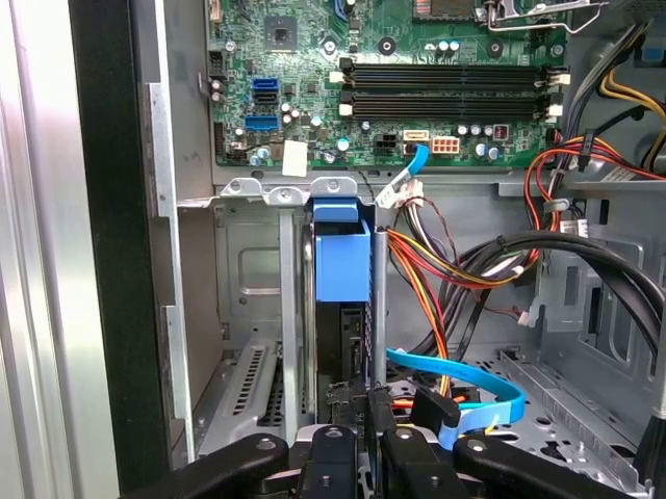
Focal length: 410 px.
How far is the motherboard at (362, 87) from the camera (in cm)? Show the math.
True span ≈ 24.1 cm
Opposite edges: (209, 87), (560, 87)
Span in the image = 560 − 209 = 351 px
Depth = focal length × true span / span in the image = 410 × 24.1 / 351 = 28.2 cm
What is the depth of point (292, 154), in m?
0.249
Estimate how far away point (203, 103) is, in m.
0.271
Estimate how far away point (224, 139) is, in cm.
28.7
